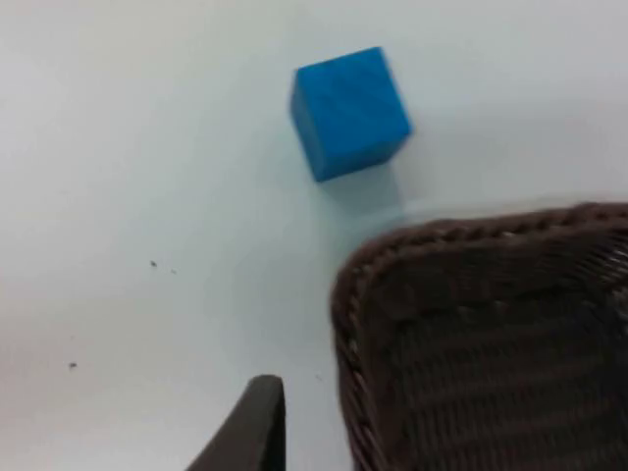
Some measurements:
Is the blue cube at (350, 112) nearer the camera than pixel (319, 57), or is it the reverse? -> blue cube at (350, 112)
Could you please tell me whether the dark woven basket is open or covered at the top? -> Open at the top
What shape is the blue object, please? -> Roughly a cube
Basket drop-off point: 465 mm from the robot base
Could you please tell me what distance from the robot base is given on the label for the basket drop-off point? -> The label gives 465 mm from the robot base.
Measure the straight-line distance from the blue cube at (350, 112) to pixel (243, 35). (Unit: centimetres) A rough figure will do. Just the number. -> 10
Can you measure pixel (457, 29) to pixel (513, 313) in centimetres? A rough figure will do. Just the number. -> 18
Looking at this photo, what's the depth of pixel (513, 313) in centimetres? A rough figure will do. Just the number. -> 33
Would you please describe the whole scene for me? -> A small blue block rests on a pale surface, near a dark brown woven basket that is partly in view at the lower right. A dark gripper tip shows at the bottom edge, and there are a few small dark specks on the surface to the left.
